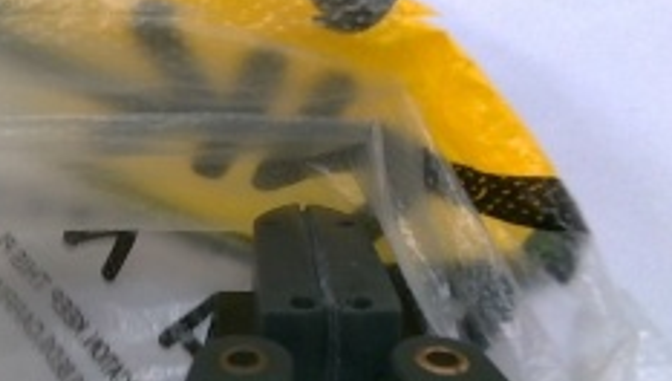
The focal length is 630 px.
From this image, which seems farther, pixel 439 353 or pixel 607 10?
pixel 607 10

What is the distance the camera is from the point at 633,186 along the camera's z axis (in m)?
0.120

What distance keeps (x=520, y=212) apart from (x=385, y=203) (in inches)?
0.86

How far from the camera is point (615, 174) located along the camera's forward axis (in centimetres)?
12.1

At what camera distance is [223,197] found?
109 millimetres

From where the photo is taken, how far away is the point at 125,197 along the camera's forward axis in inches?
4.17

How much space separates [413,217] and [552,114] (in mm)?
40

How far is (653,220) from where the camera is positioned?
0.388 feet

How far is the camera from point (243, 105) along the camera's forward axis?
10.7 centimetres

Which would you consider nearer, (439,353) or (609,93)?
(439,353)

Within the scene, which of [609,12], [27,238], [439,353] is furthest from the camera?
[609,12]

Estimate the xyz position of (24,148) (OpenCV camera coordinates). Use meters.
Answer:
(-0.053, -0.007, 0.101)

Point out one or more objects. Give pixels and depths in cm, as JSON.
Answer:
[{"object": "bag", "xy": [70, 145], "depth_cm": 10.3}]

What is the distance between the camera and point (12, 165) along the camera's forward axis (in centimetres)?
10.1

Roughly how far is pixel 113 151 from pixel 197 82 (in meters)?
0.019

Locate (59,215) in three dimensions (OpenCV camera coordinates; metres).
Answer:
(-0.048, 0.004, 0.104)

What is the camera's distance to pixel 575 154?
0.122 meters
